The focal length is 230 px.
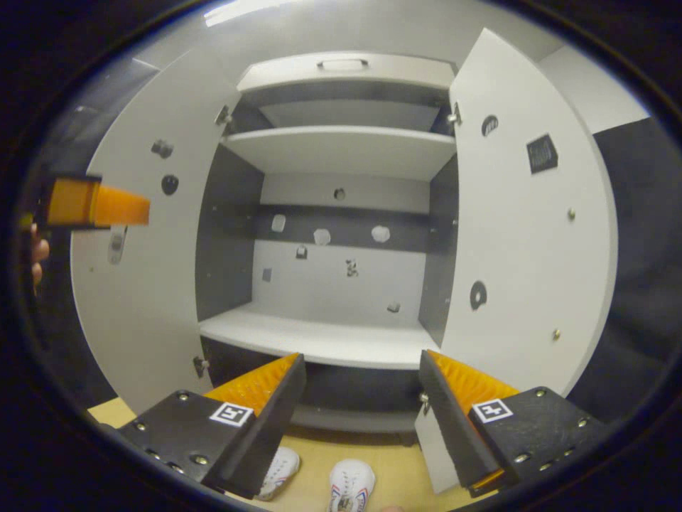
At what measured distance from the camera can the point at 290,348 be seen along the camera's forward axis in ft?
1.220

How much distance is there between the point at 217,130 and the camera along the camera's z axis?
0.340 metres

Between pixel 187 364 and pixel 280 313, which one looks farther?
pixel 280 313

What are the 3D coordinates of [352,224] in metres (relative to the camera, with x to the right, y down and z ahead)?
(0.030, -0.093, 0.586)

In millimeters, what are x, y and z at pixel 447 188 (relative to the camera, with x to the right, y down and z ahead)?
(211, -158, 406)

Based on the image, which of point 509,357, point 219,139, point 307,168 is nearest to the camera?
point 509,357

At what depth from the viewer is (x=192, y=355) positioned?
0.342m

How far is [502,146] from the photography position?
0.573 feet

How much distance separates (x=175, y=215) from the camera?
0.981ft

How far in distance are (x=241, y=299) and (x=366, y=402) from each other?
0.449 m

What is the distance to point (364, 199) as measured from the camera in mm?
582

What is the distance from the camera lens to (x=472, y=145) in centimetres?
24.9

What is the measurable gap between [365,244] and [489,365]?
0.448m

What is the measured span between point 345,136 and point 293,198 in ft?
0.944

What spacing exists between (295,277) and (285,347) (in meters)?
0.266

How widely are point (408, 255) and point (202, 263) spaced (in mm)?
485

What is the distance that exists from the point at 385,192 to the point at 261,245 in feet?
1.243

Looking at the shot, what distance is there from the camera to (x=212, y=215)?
0.415m

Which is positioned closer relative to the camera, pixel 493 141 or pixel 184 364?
pixel 493 141

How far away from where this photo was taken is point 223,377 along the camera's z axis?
425 millimetres

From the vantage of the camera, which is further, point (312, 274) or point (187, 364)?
point (312, 274)

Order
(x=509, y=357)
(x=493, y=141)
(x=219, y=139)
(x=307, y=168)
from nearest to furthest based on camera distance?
(x=509, y=357), (x=493, y=141), (x=219, y=139), (x=307, y=168)

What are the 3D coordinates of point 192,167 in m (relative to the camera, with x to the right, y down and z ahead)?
(-0.264, -0.175, 0.312)
